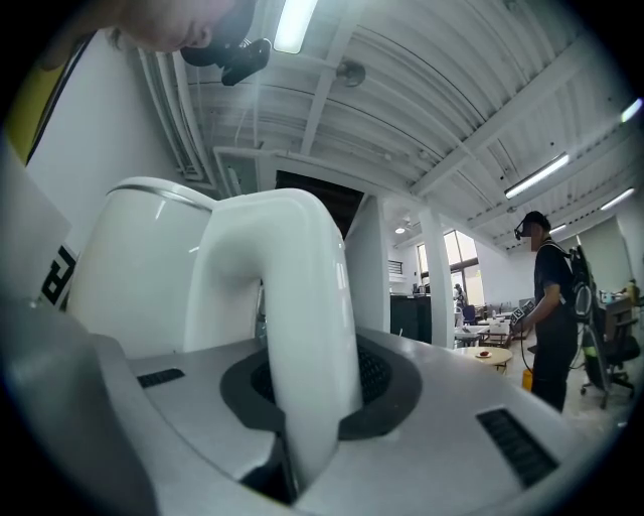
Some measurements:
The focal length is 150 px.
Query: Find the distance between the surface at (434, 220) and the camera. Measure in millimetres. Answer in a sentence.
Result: Relative to the camera, the surface at (434, 220) sits at a depth of 2020 mm.
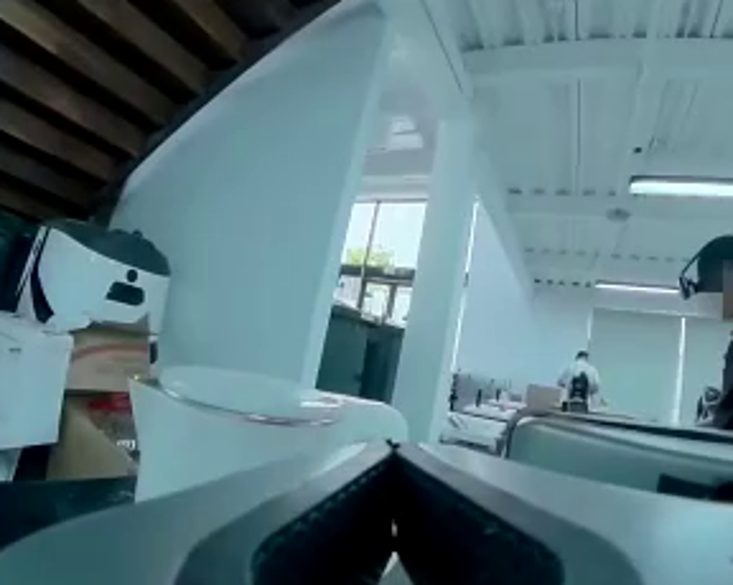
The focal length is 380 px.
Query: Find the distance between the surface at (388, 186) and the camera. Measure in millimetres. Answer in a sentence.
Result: Relative to the camera, the surface at (388, 186) sits at a depth of 3959 mm.
